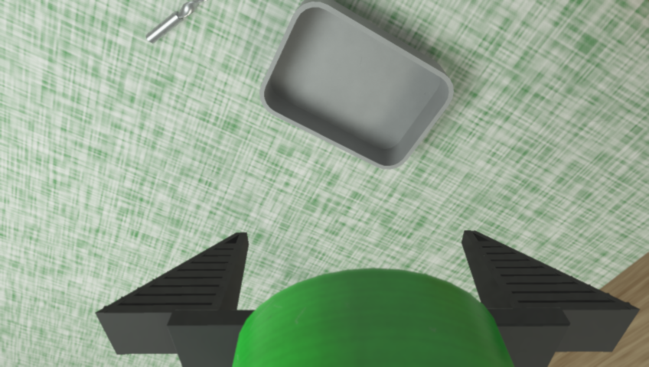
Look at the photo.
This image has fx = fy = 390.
What's the depth to point [355, 151]?
[A] 600 millimetres [B] 340 millimetres [C] 1059 millimetres
Answer:
B
What's the depth to the tray at [354, 85]?
[A] 339 millimetres [B] 724 millimetres
Answer:
A
Does the camera see point [533, 225] at a greater distance than point [425, 124]?
[A] No [B] Yes
Answer:
B
